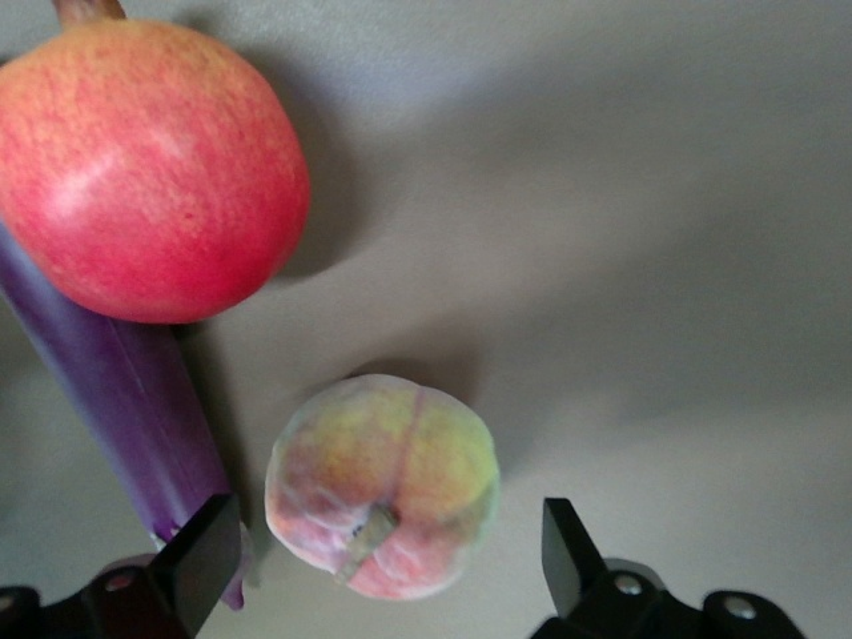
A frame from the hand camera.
Give your best guess for how wide the peach is.
Answer: roughly 7.1 cm
Depth estimate for the peach, please.
Answer: roughly 15.0 cm
